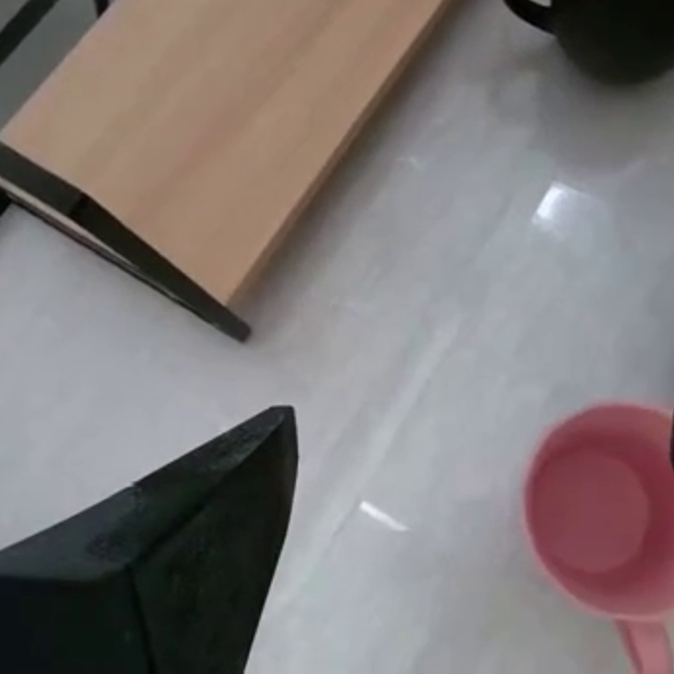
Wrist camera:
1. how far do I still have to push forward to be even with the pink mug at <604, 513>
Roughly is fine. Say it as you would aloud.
Nineteen centimetres
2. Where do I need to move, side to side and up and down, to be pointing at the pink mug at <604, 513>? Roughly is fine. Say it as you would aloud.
Eight centimetres right, then fifteen centimetres down
